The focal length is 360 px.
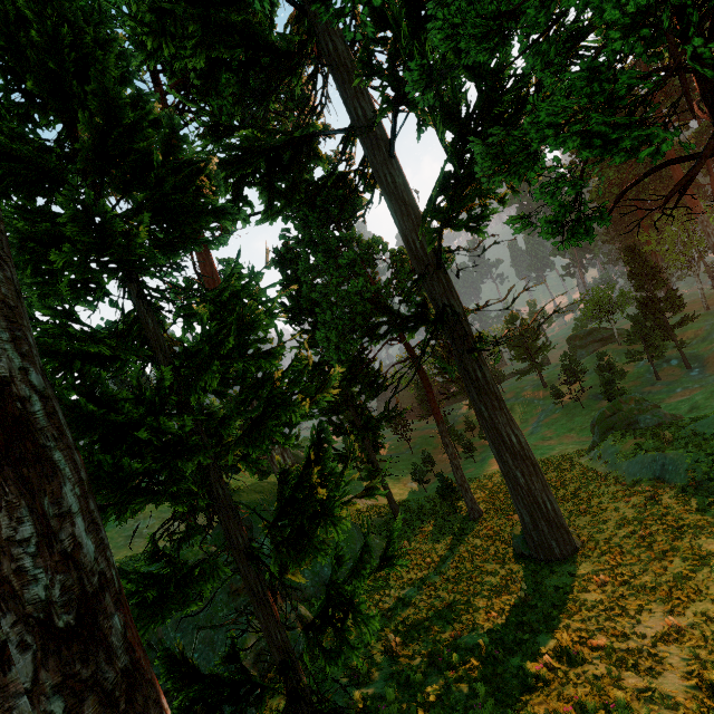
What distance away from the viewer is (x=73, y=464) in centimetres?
187

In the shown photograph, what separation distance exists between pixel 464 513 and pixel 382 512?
8002 millimetres

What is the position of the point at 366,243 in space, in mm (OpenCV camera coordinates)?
(593, -7077, 22312)

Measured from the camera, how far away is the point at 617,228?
2630 inches

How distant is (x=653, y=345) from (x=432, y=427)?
3331 centimetres

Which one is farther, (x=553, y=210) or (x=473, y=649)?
(x=473, y=649)

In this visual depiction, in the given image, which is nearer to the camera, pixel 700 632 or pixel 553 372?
pixel 700 632

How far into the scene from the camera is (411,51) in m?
10.7

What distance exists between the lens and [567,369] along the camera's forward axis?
4506 cm

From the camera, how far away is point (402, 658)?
38.0ft

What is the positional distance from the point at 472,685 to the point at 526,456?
9486 millimetres

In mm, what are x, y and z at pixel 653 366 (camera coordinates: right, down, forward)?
(35962, 1151, 43344)

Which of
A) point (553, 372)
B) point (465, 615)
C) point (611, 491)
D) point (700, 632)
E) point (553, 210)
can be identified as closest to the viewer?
point (553, 210)

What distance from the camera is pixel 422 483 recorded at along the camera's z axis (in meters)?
39.4

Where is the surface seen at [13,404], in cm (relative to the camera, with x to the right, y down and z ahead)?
(-161, 22, 168)

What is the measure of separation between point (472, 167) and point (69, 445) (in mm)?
14532

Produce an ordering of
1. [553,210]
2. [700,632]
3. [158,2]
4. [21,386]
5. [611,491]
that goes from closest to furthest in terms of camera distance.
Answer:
[21,386], [553,210], [700,632], [158,2], [611,491]

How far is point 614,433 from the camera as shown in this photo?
25.7 meters

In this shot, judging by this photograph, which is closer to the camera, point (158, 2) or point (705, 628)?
point (705, 628)

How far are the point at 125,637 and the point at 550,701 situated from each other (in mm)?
9736

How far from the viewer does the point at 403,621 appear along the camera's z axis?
1374cm

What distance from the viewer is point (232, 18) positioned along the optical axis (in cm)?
1563

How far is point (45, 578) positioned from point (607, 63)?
9963mm
